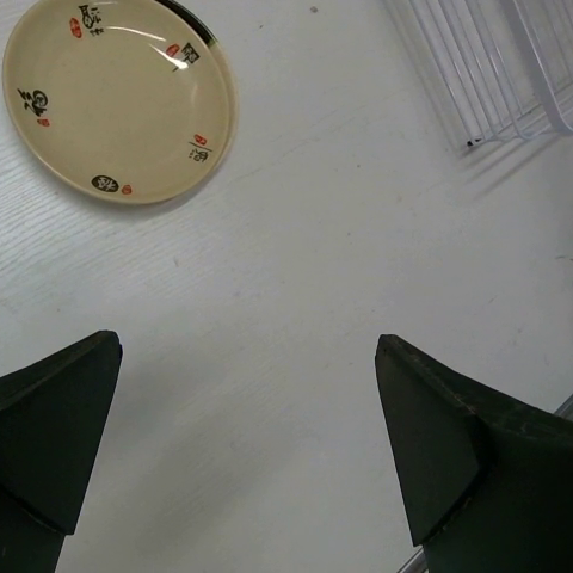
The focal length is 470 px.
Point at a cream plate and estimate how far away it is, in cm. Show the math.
Pixel: (118, 86)
Opposite edges: (6, 102), (235, 102)
Size in the image = 235 - 6 = 229 px
True size ≈ 16.0 cm
Distance = focal length * true size / size in the image = 470 * 16.0 / 229 = 32.8 cm
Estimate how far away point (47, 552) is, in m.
0.103
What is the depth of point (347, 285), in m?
0.415
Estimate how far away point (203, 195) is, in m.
0.367
